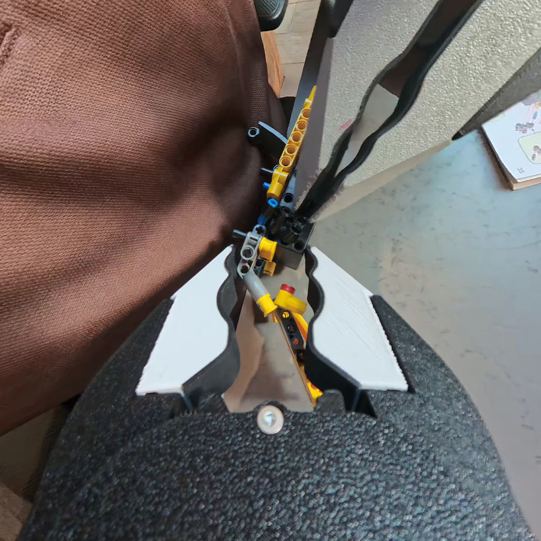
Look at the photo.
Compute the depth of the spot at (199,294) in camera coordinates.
0.095 metres

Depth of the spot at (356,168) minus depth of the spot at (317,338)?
0.022 metres

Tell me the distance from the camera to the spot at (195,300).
0.092 metres

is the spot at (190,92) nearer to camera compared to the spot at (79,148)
No

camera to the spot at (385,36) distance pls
0.081 metres

